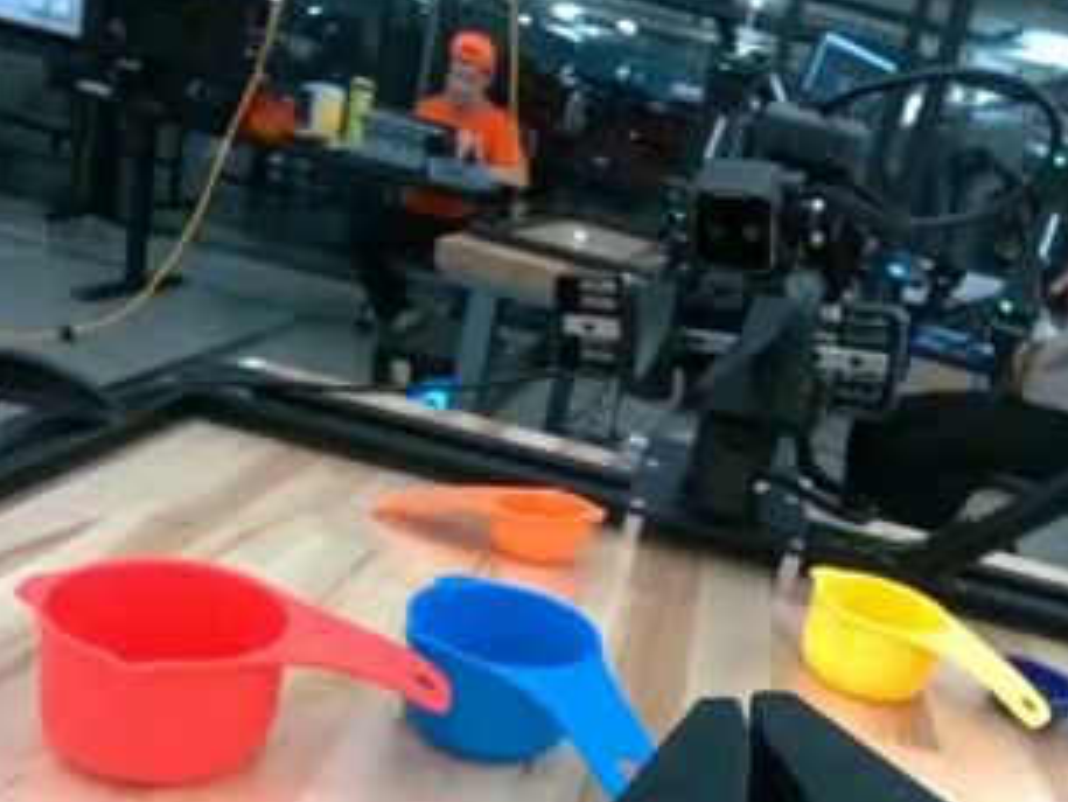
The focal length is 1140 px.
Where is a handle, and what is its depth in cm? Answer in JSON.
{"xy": [961, 646], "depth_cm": 59.1}
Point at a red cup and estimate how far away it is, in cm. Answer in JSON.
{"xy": [176, 635], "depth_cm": 42.9}
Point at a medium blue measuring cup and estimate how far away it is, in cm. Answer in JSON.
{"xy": [565, 691], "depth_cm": 43.4}
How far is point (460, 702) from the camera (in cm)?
44.2
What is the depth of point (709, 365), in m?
0.594
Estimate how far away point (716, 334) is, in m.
0.587
